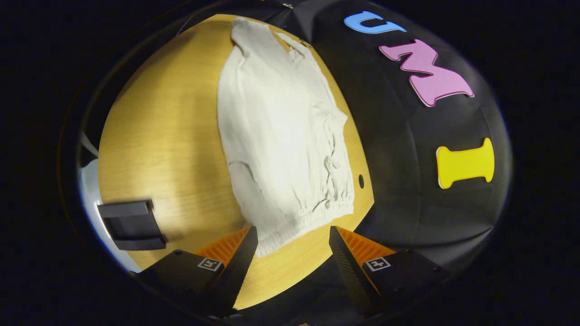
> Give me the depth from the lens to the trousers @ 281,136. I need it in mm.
236 mm
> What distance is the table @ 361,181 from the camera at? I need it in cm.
44.9 cm
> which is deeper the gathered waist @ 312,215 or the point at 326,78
the point at 326,78
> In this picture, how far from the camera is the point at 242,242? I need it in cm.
10.8 cm
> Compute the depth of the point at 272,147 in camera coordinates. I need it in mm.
216 mm
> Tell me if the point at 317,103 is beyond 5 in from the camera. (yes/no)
yes
